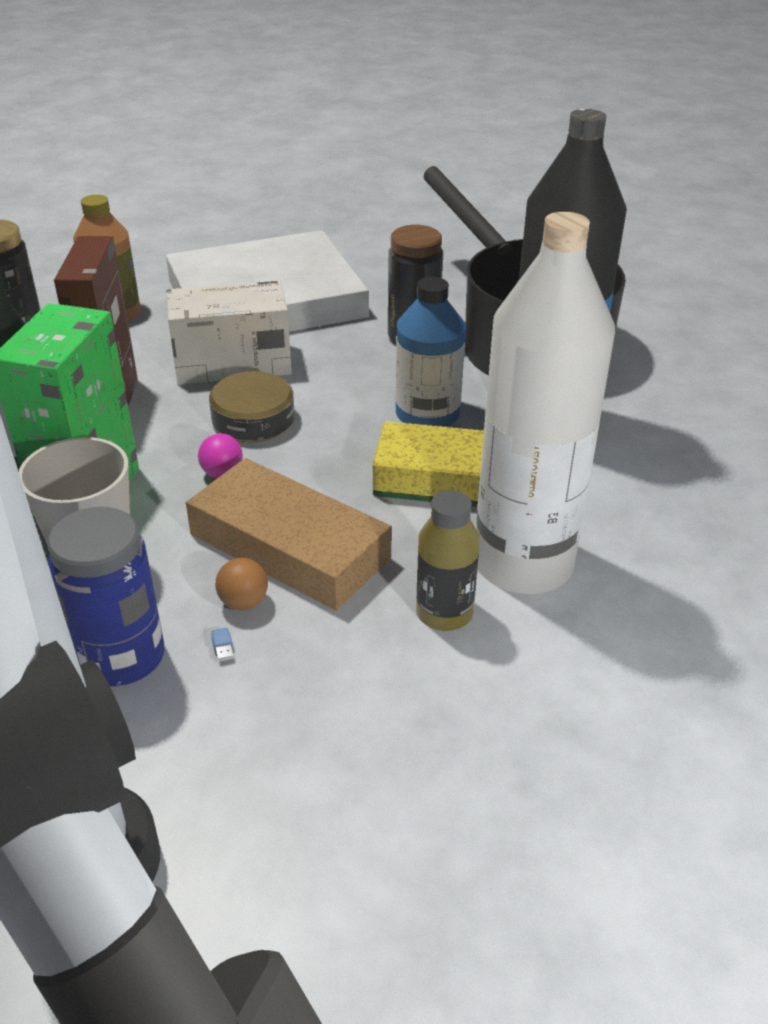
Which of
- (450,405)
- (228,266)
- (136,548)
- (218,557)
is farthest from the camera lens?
(228,266)

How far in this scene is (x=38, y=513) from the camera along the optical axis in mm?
806

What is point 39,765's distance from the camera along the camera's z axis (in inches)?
13.29

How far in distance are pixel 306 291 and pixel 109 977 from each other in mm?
939

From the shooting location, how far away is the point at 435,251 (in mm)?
1093

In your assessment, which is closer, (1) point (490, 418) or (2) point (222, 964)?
(2) point (222, 964)

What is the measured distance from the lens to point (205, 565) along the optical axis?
34.82 inches

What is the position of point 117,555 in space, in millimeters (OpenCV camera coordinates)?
(-183, 30, 703)

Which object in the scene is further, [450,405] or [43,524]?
[450,405]

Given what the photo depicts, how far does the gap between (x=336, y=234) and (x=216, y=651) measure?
2.517 feet

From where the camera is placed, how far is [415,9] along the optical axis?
89.60 inches

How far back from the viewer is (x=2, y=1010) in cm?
59.4

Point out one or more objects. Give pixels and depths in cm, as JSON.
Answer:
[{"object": "bottle", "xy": [430, 358], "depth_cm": 98.7}, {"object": "can", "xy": [252, 406], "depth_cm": 101.0}]

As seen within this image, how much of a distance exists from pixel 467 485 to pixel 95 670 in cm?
44.4

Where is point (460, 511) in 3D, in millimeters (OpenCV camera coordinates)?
(57, 0, 764)

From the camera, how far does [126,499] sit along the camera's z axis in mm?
832

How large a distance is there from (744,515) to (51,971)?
0.76 m

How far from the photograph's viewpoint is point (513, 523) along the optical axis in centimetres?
81.6
